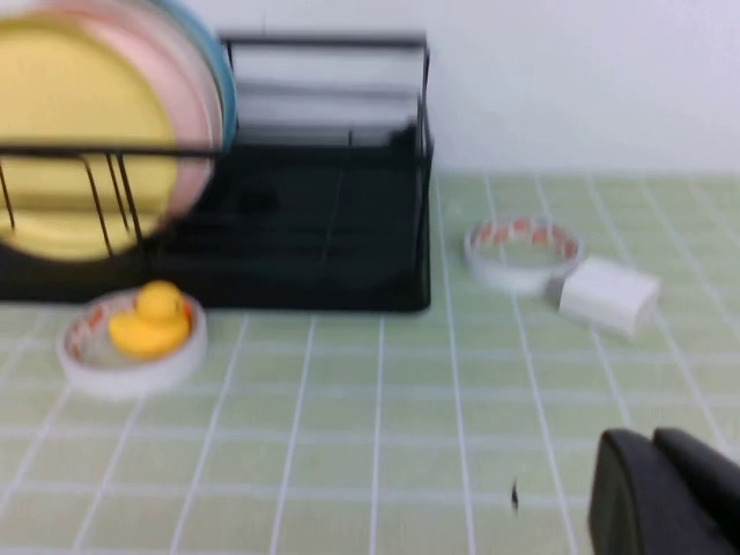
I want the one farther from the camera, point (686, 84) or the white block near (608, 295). I think point (686, 84).
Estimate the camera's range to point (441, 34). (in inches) 25.5 in or so.
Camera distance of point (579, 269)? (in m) Estimated at 0.505 m.
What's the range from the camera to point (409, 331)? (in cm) Approximately 48.9 cm.
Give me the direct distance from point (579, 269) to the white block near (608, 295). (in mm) 33 mm
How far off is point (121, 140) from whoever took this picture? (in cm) The camera is 51.7 cm from point (121, 140).
